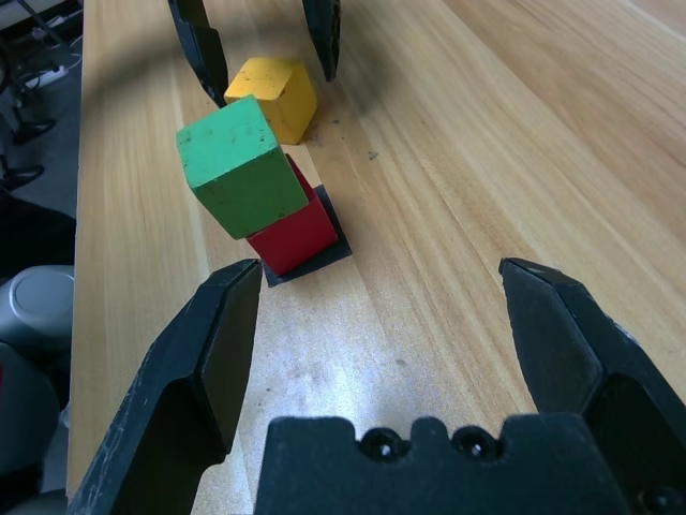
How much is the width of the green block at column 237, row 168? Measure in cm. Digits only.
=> 4.1
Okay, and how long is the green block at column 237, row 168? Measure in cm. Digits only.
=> 5.7
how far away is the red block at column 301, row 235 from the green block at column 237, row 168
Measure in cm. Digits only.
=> 5.6
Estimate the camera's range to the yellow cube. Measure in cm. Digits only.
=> 26.1
